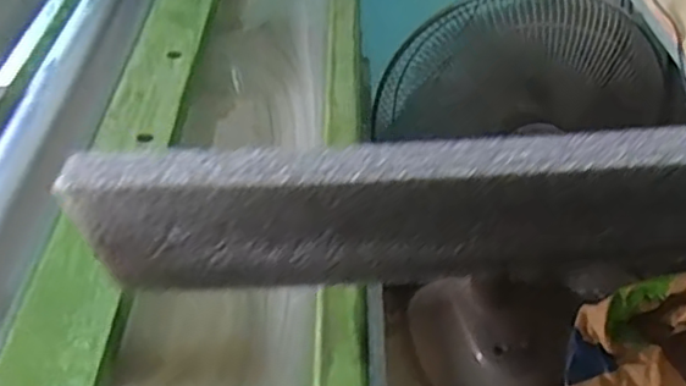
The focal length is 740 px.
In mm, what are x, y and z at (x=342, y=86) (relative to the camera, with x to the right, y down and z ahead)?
(5, -97, 714)

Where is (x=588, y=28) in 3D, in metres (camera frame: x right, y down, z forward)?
(0.331, -0.222, 0.965)

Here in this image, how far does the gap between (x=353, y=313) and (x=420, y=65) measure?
66.3cm

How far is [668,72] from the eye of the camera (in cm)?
100.6

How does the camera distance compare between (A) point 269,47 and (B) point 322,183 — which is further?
(A) point 269,47

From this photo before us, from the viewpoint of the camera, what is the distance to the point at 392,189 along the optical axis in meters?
0.343

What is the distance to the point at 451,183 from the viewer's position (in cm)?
33.9

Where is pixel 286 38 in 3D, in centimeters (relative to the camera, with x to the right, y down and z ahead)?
(-5.0, -15.8, 82.1)

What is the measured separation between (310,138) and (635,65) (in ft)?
1.832

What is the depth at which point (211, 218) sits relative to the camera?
0.369m

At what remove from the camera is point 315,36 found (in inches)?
31.88

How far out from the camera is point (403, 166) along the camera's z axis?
34.5cm

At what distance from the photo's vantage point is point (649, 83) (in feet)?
3.318

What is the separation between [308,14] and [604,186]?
22.69 inches

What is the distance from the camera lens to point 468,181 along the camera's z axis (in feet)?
1.104

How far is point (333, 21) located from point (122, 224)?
49.5 centimetres

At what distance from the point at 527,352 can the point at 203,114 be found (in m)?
0.924

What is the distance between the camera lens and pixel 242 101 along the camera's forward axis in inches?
29.24

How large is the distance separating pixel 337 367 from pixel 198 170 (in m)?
0.152
